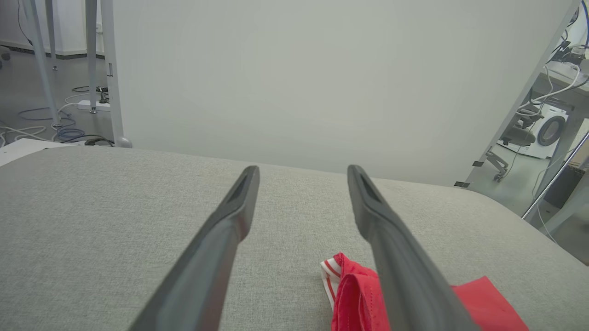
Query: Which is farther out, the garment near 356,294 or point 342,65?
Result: point 342,65
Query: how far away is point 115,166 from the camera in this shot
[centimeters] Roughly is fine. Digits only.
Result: 36
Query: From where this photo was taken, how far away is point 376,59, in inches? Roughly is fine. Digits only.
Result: 24
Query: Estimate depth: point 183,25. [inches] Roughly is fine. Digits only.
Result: 22
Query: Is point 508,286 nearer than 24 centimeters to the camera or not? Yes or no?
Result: No
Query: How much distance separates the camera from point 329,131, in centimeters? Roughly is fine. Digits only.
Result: 70
